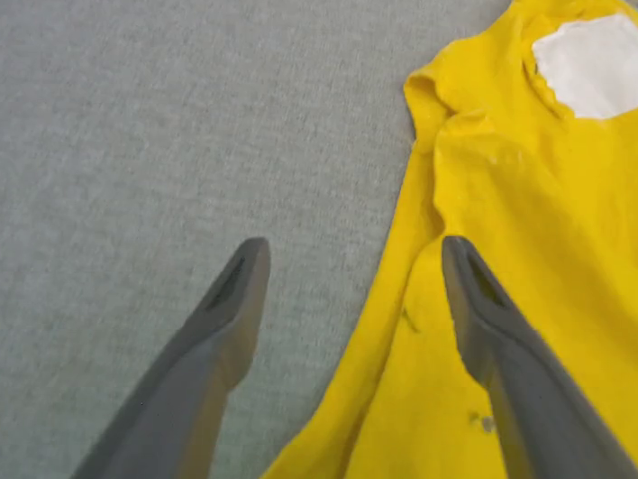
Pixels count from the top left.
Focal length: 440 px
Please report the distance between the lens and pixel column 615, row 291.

Pixel column 615, row 291 is at a depth of 135 millimeters.

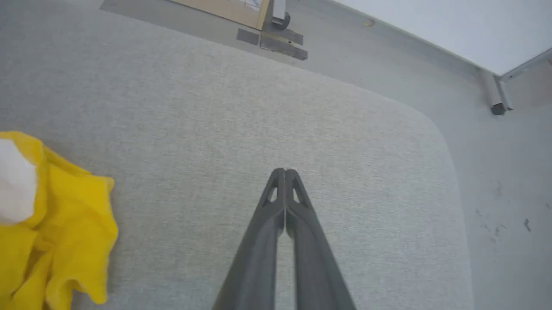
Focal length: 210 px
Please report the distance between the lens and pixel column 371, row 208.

Pixel column 371, row 208 is at a depth of 248 millimeters.

